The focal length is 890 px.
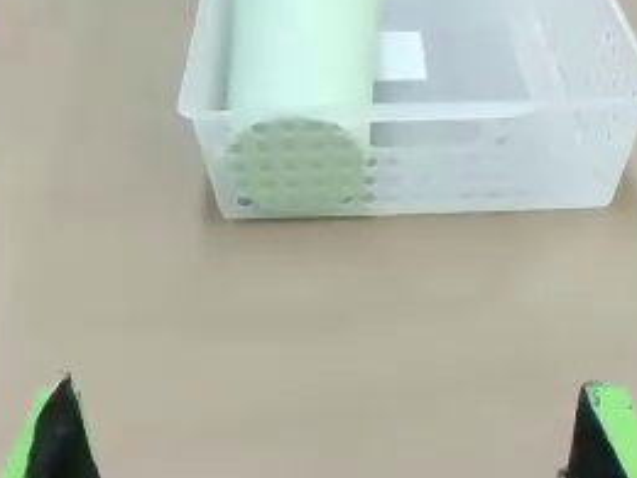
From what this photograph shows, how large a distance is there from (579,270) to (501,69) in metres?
0.17

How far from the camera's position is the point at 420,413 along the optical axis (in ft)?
1.12

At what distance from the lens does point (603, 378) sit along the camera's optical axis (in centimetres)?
34.7

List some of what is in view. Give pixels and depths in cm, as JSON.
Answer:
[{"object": "basket", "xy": [586, 8], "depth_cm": 45.7}]

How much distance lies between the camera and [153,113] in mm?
496

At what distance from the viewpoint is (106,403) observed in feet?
1.15

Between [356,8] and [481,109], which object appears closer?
[481,109]

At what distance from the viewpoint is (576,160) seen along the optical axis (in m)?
0.39

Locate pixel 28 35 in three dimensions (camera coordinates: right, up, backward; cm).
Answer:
(-19.8, 13.5, -57.2)

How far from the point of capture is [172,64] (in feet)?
1.75

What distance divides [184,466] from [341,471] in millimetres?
59

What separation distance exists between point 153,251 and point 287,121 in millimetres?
95

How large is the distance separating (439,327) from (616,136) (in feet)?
0.38

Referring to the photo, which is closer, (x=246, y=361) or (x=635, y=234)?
(x=246, y=361)

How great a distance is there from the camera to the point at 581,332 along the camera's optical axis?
36.6 cm

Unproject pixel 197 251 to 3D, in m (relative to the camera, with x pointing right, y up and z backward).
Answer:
(-0.056, -0.006, -0.412)

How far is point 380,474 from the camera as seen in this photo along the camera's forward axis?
0.32 metres

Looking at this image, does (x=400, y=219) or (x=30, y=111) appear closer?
(x=400, y=219)
